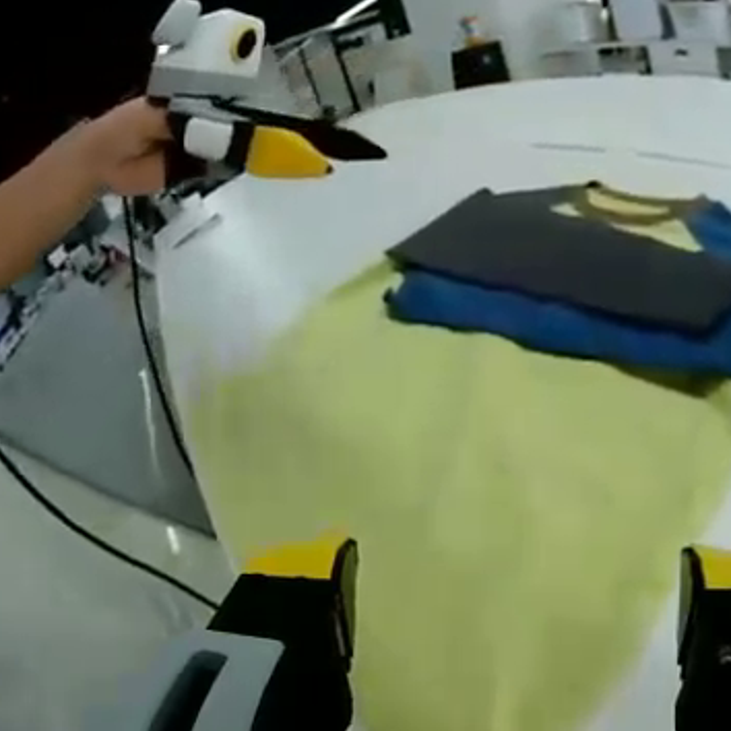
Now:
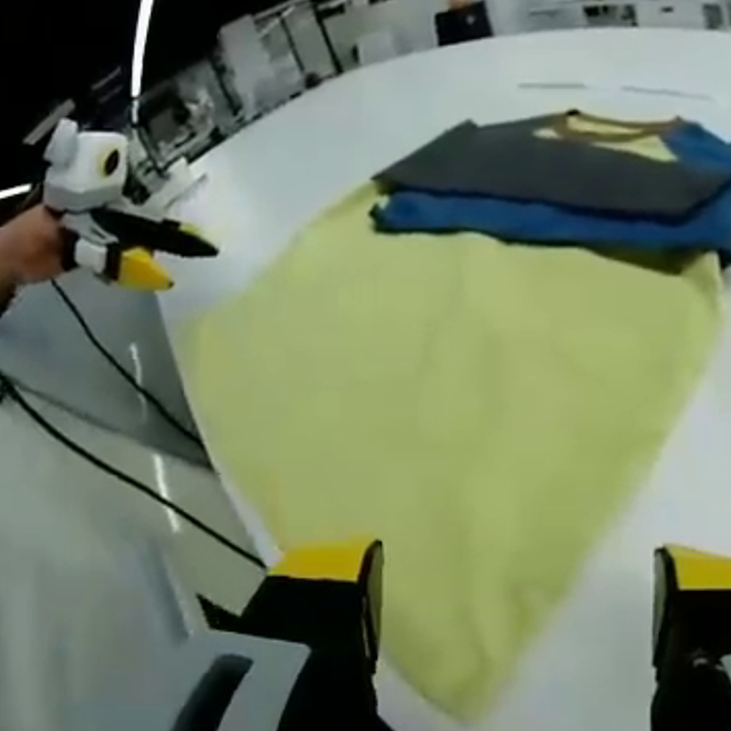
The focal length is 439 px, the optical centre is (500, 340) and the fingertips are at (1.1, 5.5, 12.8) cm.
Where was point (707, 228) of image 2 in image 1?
out of view
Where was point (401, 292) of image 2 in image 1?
[416, 398]
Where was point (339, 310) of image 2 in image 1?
[353, 412]
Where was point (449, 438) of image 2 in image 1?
[466, 569]
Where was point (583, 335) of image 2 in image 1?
[603, 468]
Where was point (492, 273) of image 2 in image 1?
[510, 386]
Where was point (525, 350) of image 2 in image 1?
[544, 481]
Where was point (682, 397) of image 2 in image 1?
[701, 528]
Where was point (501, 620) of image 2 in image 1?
out of view
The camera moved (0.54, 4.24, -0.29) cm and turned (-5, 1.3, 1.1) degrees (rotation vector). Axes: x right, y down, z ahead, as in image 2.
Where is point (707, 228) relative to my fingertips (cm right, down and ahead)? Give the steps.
In image 1: out of view, so can't triangulate
Estimated depth ≈ 21.0 cm
Right of the camera ≈ 11.0 cm
Down from the camera ≈ -6.0 cm
Offset = (right, down, depth) - fingertips = (11.0, -6.0, 21.0) - (1.1, 5.5, 12.8) = (9.9, -11.5, 8.2) cm
Between the fingers? no
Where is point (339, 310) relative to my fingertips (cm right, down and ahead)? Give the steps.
In image 1: (353, 412)
Lens distortion: too large to triangulate
Estimated depth ≈ 26.5 cm
Right of the camera ≈ -10.2 cm
Down from the camera ≈ -1.9 cm
Offset = (right, down, depth) - fingertips = (-10.2, -1.9, 26.5) - (1.1, 5.5, 12.8) = (-11.3, -7.4, 13.7) cm
Between the fingers? no
